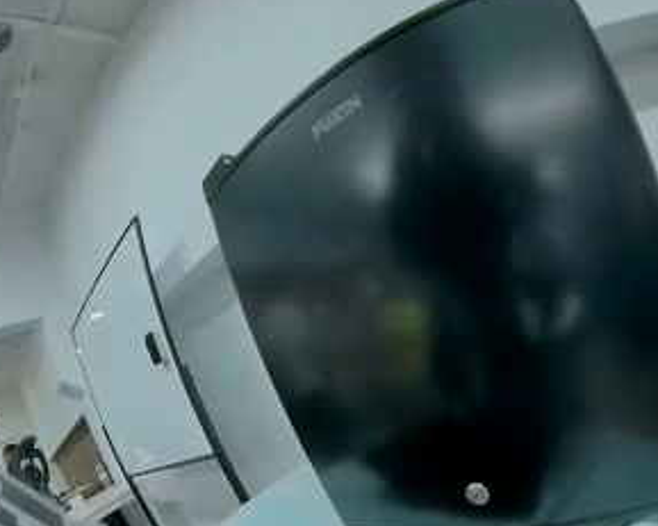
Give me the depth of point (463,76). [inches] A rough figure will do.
9
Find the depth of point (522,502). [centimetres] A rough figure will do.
20
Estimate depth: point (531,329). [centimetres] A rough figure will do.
20
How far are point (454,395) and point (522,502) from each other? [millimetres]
111
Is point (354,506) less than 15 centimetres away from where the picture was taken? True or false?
False.
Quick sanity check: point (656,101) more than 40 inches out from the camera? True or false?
False.
